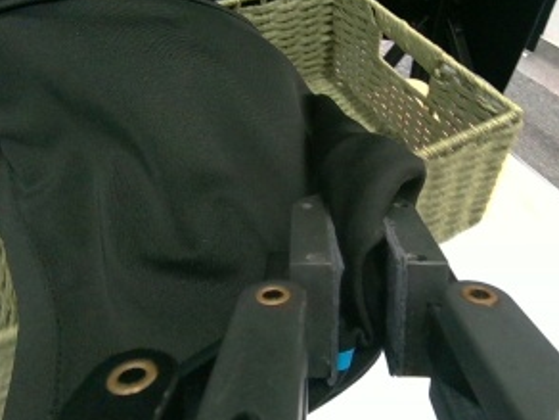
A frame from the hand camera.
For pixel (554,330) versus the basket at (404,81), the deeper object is the basket at (404,81).
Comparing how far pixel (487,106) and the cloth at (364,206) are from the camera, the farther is pixel (487,106).
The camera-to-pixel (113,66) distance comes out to 0.144 m.
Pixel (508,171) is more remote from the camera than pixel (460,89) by 0.076 m.
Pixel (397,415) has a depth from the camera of 0.269 m.
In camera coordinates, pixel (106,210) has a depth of 0.133 m.
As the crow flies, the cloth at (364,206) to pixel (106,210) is 0.085 m.
